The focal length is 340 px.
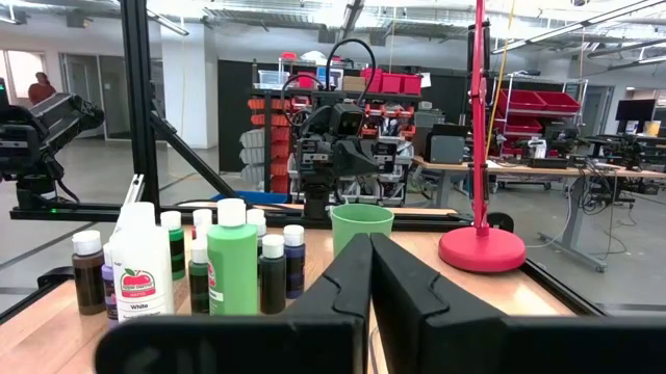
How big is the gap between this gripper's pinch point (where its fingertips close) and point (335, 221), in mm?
334

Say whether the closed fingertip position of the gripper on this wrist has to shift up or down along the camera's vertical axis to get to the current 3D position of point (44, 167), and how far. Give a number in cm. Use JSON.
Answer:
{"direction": "up", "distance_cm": 6.4}

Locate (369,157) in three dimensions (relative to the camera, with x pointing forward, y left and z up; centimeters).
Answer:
(53.4, -5.6, 5.1)

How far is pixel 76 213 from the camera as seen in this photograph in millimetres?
711

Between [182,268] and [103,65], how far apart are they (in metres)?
5.597

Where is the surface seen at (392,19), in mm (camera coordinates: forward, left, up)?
(4756, -831, 2418)

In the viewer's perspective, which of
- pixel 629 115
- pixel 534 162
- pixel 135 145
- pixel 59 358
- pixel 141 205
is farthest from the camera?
pixel 629 115

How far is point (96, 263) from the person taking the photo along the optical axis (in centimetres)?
39.8

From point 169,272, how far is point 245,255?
77 millimetres

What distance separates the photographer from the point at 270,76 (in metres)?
2.799

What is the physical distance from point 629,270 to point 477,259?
9.189 ft

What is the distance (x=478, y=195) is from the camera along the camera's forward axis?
0.584m

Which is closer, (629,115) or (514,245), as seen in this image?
(514,245)

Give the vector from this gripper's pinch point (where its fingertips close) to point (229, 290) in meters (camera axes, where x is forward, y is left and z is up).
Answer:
(0.225, 0.115, -0.082)

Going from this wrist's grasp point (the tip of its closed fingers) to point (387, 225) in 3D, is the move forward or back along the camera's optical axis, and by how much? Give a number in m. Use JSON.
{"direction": "forward", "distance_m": 0.325}

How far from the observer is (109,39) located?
4716mm

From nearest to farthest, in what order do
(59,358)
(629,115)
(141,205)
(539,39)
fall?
1. (141,205)
2. (59,358)
3. (629,115)
4. (539,39)

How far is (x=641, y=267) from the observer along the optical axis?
255.7 cm

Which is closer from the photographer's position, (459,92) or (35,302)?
(35,302)

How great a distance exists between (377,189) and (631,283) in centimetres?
186.5

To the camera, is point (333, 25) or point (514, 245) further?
point (333, 25)

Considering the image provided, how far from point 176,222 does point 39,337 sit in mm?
190

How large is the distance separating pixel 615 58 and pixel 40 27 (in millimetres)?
8172

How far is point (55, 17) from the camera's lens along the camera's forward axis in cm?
460.7

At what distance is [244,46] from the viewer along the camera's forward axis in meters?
5.139

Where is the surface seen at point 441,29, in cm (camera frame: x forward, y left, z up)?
(486.5, -156.1, 232.4)

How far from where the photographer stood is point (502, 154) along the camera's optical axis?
3.004m
